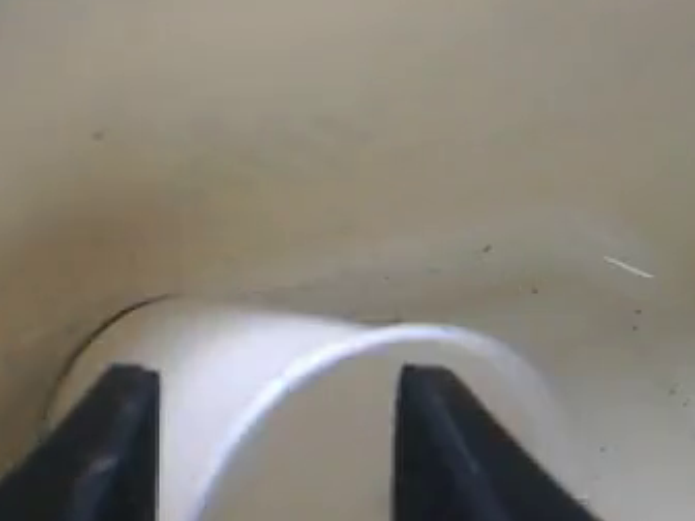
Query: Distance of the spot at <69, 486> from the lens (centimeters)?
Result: Approx. 8.9cm.
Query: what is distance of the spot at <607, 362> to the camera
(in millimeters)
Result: Approx. 312mm.
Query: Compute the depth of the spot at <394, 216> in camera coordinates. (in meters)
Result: Approx. 0.269m.
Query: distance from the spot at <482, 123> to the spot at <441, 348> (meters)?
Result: Approx. 0.072m.
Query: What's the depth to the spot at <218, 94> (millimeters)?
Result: Approx. 181mm.
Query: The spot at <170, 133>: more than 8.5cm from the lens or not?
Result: Yes.
